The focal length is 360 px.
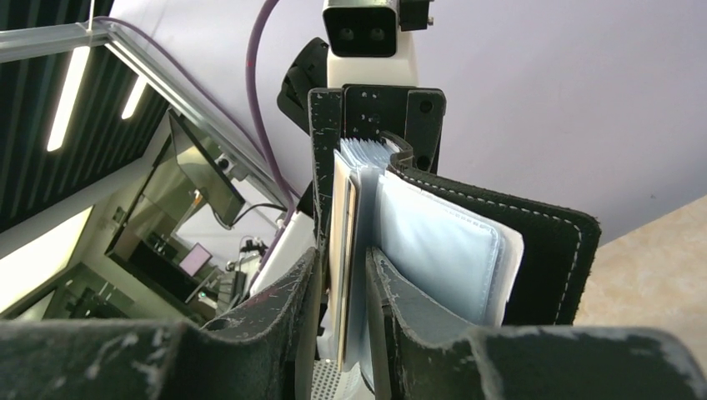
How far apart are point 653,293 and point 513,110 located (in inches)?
12.90

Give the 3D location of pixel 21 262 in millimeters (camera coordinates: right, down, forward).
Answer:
(-3331, 605, 3569)

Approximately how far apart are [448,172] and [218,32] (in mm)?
500

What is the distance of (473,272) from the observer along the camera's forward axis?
9.9 cm

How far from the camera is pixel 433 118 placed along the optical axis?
0.688 feet

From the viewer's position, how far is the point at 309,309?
0.354ft

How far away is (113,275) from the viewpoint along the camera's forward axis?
4342 millimetres

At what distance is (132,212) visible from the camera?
426.1cm

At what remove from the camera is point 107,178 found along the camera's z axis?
402.4cm

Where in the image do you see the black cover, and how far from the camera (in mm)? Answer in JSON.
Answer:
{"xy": [543, 251], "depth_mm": 95}

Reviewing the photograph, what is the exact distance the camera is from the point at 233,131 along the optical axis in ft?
2.46

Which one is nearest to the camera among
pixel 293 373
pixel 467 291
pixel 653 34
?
pixel 293 373

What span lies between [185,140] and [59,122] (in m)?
2.88

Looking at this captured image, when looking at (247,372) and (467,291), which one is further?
(467,291)

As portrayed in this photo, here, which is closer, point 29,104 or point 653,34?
point 653,34

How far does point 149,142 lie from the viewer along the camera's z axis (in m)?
4.26

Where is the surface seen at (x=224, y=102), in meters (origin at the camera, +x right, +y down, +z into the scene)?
(-0.263, -0.203, 0.732)

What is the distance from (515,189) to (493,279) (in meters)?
0.62
